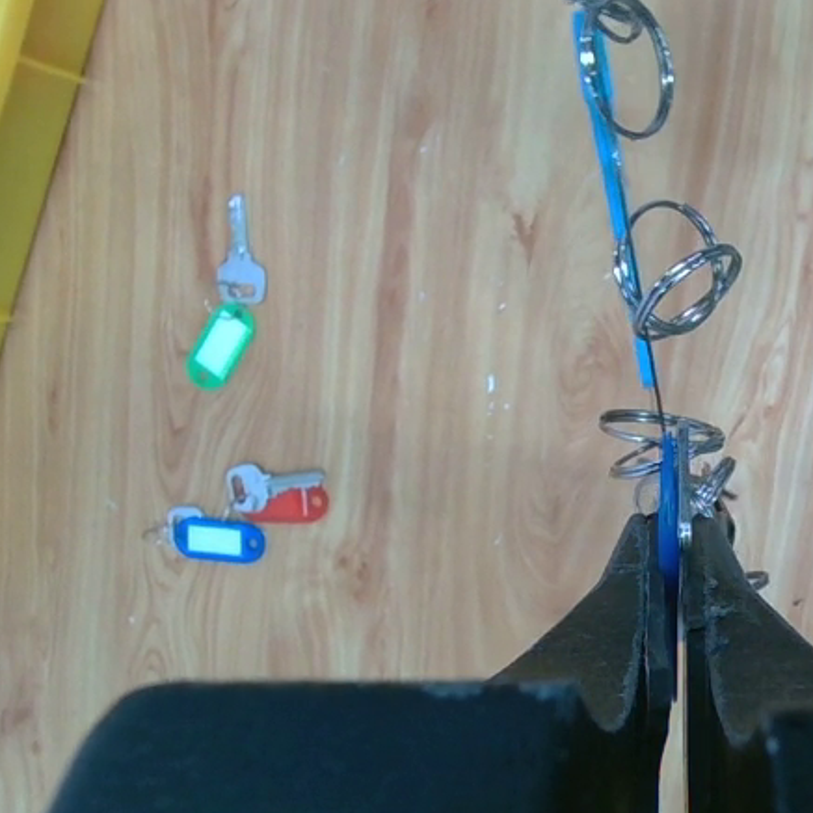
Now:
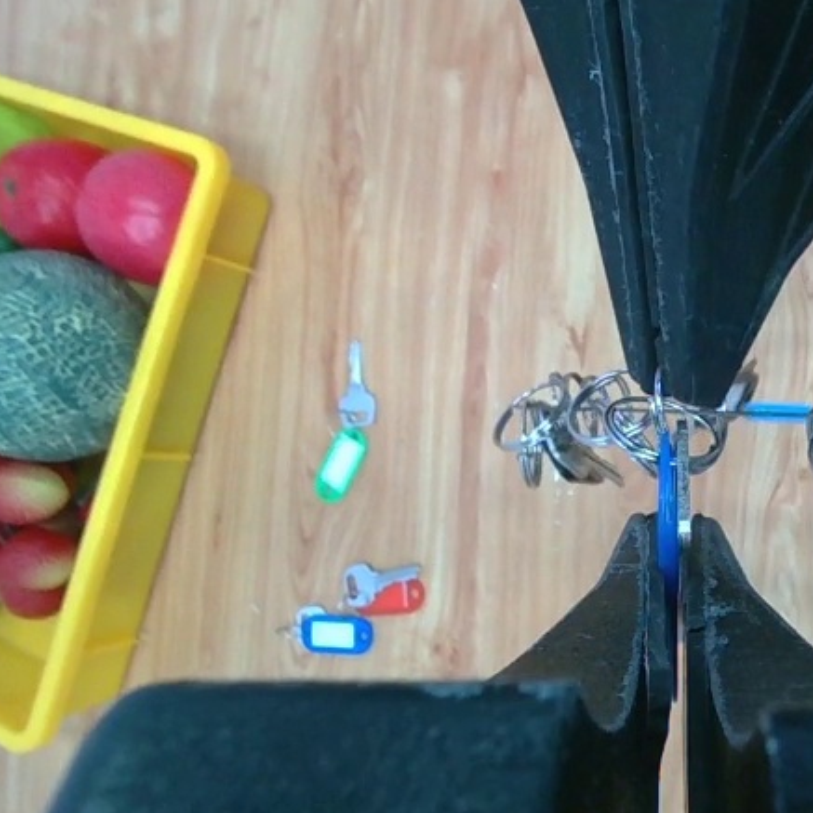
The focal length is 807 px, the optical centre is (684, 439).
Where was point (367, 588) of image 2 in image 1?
[257, 493]
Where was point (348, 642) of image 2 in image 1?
[234, 549]
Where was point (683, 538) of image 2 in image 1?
on the gripper
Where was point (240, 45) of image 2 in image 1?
out of view
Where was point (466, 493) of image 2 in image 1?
[380, 395]
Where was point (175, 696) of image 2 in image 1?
on the gripper
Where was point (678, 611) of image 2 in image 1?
on the gripper
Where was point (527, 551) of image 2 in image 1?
[452, 466]
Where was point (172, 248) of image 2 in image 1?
out of view
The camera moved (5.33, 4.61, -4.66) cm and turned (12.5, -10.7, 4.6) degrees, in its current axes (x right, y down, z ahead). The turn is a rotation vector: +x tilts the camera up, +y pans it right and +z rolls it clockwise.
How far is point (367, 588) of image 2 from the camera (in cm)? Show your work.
Match in image 1: (257, 493)
Lens distortion: small
Without the rotation = (257, 493) rotated by (-12.5, 10.7, -4.6) degrees = (434, 692)
Shift in y = 692 - 588 = 104 px
Pixels from centre = 692 - 439 = 253 px
Depth = (focal length * move down - pixels from centre * move ahead) / shift = (807 * 4.61 - 253 * (-4.66)) / 104 = (3720.27 - (-1178.98)) / 104 = 4899.25 / 104 = 47.1 cm
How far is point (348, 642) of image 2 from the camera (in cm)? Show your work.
Match in image 1: (234, 549)
Lens distortion: small
Without the rotation = (234, 549) rotated by (-12.5, 10.7, -4.6) degrees = (412, 750)
Shift in y = 750 - 642 = 108 px
Pixels from centre = 750 - 439 = 311 px
Depth = (focal length * move down - pixels from centre * move ahead) / shift = (807 * 4.61 - 311 * (-4.66)) / 108 = (3720.27 - (-1449.26)) / 108 = 5169.53 / 108 = 47.9 cm
